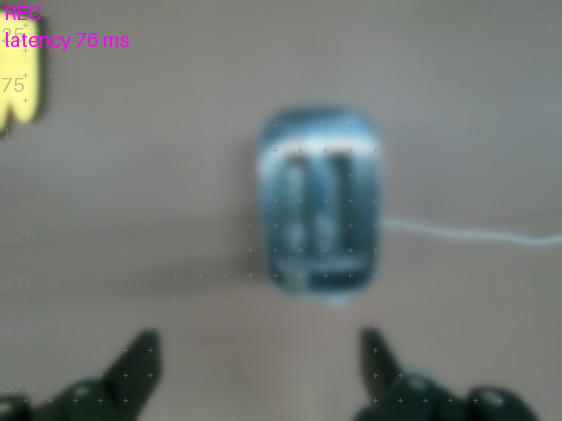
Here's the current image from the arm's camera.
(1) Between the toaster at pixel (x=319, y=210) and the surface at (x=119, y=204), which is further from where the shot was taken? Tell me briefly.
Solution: The farther one is the surface at (x=119, y=204).
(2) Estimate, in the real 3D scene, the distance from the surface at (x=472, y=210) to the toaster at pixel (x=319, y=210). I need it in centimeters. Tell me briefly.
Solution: approx 34.4cm
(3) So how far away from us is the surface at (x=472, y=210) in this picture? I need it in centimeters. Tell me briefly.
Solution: Roughly 61.5cm from the viewpoint.
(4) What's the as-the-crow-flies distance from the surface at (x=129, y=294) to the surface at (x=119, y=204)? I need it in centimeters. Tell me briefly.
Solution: Approximately 16.9cm.
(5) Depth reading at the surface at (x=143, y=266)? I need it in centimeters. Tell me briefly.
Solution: Somewhere near 62.8cm.
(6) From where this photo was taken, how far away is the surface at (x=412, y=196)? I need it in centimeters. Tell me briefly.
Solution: 61.3cm from the camera.
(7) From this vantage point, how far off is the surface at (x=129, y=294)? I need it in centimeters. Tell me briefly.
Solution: About 63.4cm.
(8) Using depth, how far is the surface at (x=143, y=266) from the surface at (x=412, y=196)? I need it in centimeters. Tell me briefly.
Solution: Just about 50.9cm.
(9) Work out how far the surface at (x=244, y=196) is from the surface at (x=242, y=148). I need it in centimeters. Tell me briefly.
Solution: Somewhere around 8.5cm.
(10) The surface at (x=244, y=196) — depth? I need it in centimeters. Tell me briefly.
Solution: The surface at (x=244, y=196) sits about 61.6cm away.
